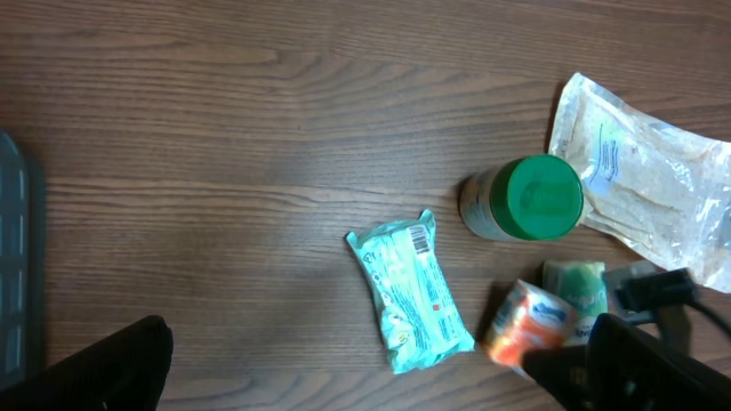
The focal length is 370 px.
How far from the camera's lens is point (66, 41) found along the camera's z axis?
0.30m

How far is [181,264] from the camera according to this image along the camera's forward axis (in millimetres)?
304

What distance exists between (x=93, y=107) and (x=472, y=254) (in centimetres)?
35.2

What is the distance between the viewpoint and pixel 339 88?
1.120 ft

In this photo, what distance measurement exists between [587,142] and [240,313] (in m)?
0.36

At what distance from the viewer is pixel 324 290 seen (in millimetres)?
325

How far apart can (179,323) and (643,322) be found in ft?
1.13

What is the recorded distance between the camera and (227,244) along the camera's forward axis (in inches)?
12.30

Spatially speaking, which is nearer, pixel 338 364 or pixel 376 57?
pixel 338 364

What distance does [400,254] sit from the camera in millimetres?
316

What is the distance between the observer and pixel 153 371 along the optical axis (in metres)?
0.09

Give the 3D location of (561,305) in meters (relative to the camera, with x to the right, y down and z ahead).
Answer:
(0.168, 0.086, 0.320)

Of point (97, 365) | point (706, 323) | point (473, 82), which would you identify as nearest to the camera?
point (97, 365)

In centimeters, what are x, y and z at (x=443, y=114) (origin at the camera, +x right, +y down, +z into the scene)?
(7.4, -8.9, 35.9)

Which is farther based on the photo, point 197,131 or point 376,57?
point 376,57

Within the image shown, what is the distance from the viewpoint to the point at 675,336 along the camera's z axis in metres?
0.24

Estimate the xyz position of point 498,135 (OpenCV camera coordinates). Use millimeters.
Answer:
(131, -71, 369)

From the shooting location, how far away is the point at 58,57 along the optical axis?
299 mm

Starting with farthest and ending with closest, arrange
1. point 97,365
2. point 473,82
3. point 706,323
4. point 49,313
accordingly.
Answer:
point 706,323 > point 473,82 > point 49,313 > point 97,365

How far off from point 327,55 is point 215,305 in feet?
0.79

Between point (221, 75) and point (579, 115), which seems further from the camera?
point (579, 115)

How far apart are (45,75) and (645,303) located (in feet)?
1.58

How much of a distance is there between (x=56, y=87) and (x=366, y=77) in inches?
10.09
